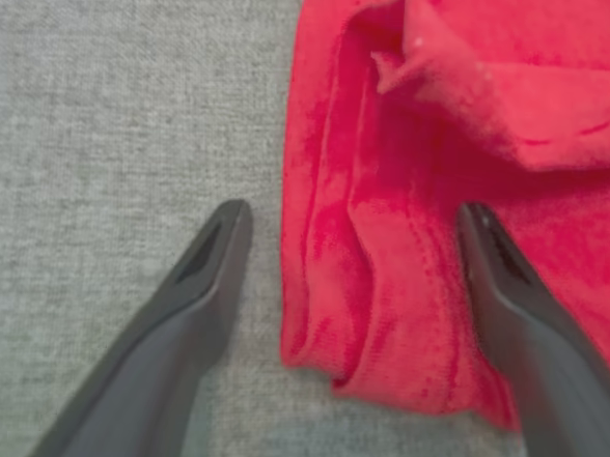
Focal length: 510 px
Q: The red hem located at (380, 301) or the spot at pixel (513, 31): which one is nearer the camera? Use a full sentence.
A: Of the red hem located at (380, 301) and the spot at pixel (513, 31), the one in front from the camera's view is the red hem located at (380, 301).
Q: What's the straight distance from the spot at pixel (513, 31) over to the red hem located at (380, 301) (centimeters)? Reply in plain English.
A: Straight-line distance, the spot at pixel (513, 31) to the red hem located at (380, 301): 6.9 centimeters.
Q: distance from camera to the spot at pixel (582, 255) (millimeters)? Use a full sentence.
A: From the lens, the spot at pixel (582, 255) is about 90 millimeters away.
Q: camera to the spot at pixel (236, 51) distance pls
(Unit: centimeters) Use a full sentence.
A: From the viewpoint of this photo, the spot at pixel (236, 51) is 10.3 centimeters away.
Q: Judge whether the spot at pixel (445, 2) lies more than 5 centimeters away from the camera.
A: yes
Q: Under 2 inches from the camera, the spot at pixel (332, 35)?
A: no
